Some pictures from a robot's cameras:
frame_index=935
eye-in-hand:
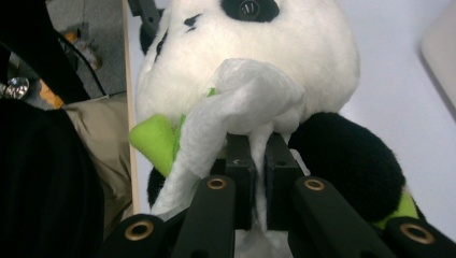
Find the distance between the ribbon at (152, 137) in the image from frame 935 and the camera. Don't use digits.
Ten centimetres.

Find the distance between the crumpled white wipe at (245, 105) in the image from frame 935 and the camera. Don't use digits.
Nine centimetres.

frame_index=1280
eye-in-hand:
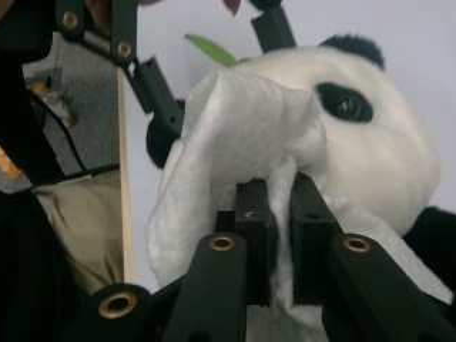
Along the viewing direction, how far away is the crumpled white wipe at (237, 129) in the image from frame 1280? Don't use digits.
Eight centimetres.

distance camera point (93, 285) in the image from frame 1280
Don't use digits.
Thirty-seven centimetres.

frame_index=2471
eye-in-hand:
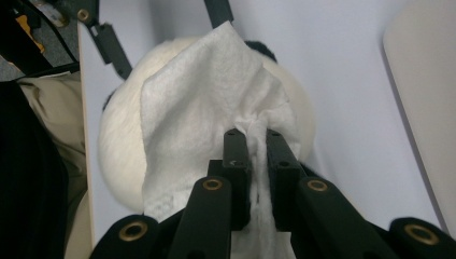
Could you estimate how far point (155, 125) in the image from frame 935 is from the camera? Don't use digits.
Twelve centimetres.

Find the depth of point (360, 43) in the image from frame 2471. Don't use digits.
Twenty-five centimetres.

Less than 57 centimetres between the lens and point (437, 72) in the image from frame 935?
Yes.

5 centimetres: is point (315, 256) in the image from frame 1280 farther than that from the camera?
Yes.

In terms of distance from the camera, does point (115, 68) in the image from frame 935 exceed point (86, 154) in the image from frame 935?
Yes.

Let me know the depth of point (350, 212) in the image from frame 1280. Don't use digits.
Nine centimetres.

